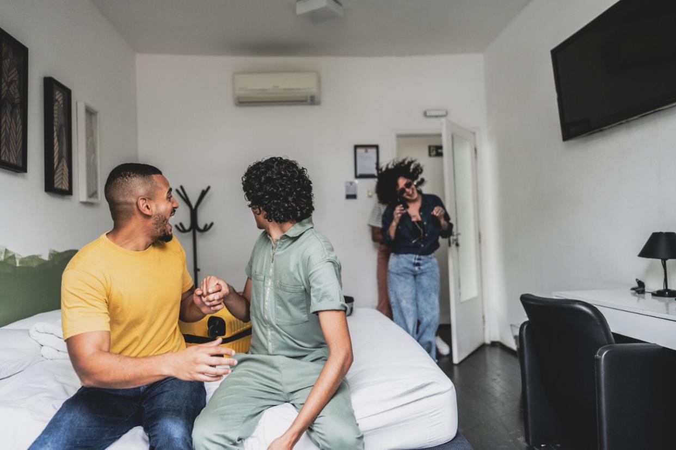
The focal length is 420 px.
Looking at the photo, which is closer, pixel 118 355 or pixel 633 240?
pixel 118 355

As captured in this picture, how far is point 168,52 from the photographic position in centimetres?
399

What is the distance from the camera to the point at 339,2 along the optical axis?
320cm

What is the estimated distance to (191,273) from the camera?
4.03 m

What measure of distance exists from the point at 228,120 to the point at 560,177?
9.57 ft

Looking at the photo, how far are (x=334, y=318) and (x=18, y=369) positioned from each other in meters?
1.31

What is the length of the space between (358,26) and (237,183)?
5.85 ft

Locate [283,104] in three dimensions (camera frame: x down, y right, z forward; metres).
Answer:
(-1.17, -0.53, 4.10)

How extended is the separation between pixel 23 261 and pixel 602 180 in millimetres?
3279

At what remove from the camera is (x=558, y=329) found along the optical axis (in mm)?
1643

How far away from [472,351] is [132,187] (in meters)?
3.22

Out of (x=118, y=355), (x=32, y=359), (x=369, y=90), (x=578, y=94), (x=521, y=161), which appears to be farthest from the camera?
(x=369, y=90)

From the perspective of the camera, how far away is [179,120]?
4.04m

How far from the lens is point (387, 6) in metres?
3.26

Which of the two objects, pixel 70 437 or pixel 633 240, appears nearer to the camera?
pixel 70 437

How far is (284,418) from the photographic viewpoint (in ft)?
4.42

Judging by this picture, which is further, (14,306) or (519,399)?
(519,399)

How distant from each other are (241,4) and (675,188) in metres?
2.99

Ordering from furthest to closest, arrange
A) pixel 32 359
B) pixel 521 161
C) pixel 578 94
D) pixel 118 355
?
pixel 521 161, pixel 578 94, pixel 32 359, pixel 118 355

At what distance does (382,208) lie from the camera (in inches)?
156

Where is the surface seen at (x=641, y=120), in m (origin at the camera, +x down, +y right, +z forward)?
(-0.55, 1.59, 2.22)

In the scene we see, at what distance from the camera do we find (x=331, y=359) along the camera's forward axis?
3.98 feet

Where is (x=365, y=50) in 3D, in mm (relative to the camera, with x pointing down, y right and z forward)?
(-1656, 261, 4027)
